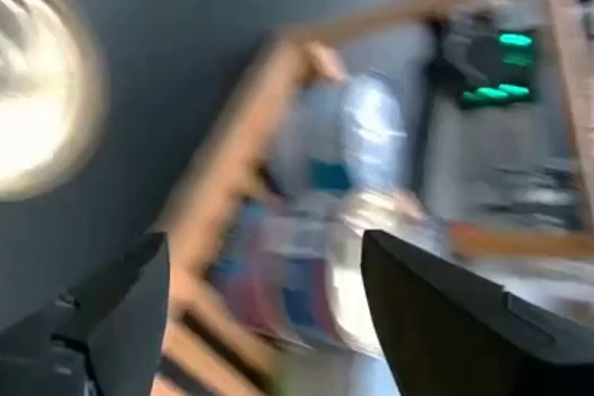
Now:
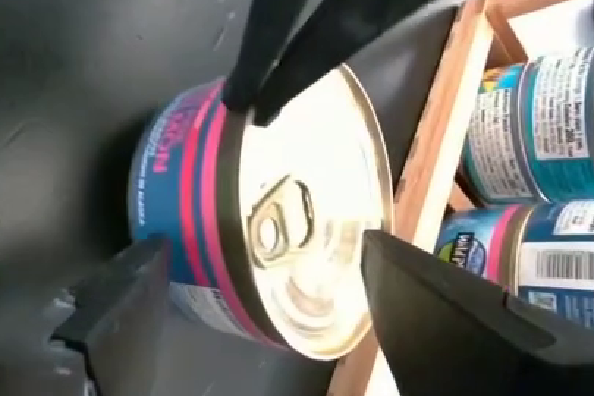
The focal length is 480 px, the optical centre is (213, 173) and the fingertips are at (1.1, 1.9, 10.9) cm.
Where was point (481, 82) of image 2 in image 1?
[287, 95]
